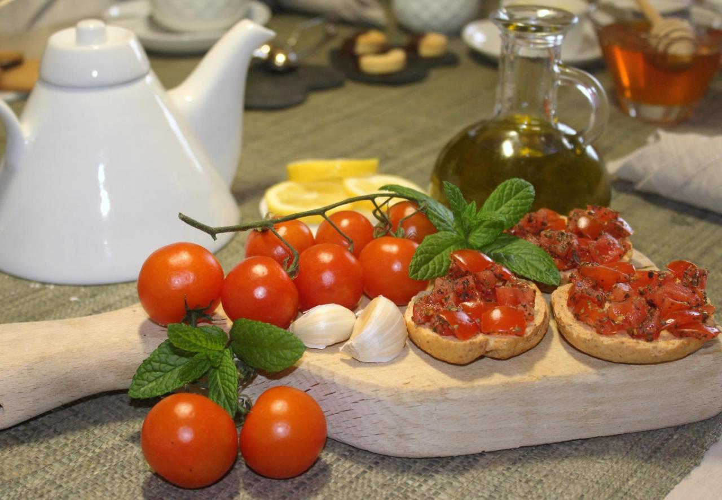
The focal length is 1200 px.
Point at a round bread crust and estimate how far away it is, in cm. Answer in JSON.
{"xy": [618, 340], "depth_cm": 60.7}
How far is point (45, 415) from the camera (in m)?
0.64
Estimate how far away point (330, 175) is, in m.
0.82
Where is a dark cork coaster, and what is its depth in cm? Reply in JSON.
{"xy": [391, 79], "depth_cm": 108.3}
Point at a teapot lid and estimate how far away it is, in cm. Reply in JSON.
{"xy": [93, 56], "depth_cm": 70.0}
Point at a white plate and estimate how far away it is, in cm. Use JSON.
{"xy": [492, 43], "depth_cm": 112.9}
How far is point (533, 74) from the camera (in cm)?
74.9
